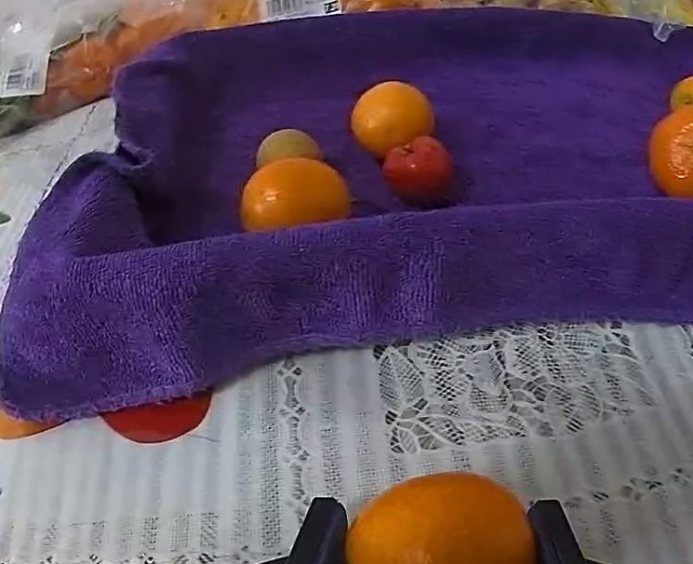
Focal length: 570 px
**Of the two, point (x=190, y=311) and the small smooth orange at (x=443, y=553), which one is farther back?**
point (x=190, y=311)

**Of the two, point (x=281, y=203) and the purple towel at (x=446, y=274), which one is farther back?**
point (x=281, y=203)

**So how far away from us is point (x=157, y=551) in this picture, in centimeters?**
12.0

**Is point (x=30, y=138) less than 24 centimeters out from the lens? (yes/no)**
no

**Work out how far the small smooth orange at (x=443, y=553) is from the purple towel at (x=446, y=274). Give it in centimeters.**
7.5

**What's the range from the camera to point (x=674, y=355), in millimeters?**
148

